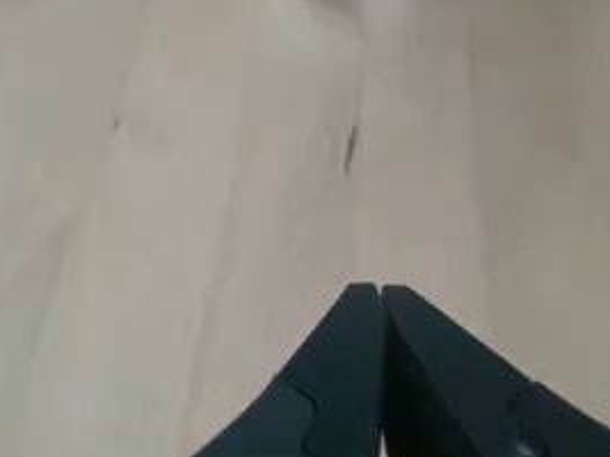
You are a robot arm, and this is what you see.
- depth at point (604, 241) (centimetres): 27.7
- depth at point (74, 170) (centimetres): 25.3
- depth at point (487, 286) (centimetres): 25.4
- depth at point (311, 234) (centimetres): 25.4
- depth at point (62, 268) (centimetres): 22.9
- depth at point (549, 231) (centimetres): 27.5
